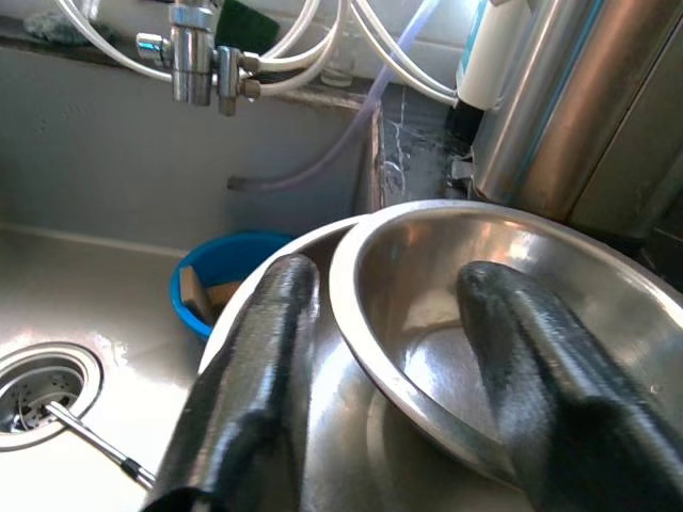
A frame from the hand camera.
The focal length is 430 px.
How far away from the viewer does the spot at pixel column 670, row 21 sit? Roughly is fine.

17 cm

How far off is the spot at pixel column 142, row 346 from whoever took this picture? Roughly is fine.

43 cm

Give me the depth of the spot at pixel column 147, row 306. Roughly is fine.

47 cm

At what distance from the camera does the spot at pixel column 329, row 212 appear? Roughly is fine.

47 cm

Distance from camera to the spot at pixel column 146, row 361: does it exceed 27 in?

No

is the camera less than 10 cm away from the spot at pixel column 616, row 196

No

